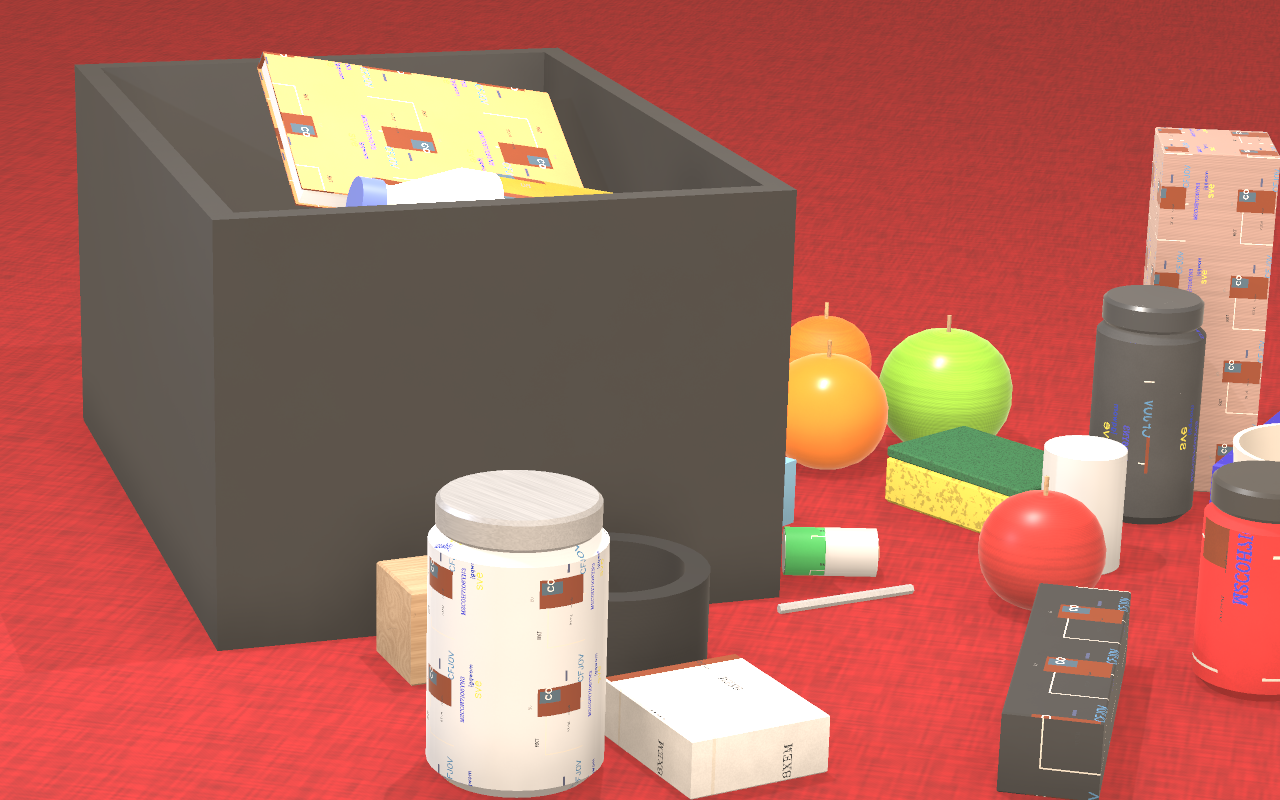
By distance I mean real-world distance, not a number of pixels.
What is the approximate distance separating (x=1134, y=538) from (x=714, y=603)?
0.268 metres

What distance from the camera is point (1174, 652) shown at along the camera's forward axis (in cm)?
159.6

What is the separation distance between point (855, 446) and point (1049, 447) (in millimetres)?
169

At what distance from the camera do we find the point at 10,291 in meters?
2.205

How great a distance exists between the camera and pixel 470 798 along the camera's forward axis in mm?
1399

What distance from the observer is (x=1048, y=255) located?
7.838 feet

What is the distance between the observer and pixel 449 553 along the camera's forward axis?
1376 millimetres

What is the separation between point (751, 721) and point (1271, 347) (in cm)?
85.0

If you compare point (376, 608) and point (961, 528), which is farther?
point (961, 528)

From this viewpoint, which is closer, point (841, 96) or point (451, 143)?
point (451, 143)

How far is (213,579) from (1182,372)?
563mm

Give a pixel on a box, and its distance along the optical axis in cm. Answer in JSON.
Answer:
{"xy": [1217, 264], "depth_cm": 180.7}

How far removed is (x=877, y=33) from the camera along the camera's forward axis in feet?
10.800

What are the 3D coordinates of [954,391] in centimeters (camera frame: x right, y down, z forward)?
(18.6, -0.5, 186.1)

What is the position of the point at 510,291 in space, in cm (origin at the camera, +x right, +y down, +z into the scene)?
(-6.4, -5.4, 155.8)

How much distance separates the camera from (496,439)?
1578 millimetres

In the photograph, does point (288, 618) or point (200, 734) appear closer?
point (200, 734)

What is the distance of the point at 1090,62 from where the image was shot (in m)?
3.166
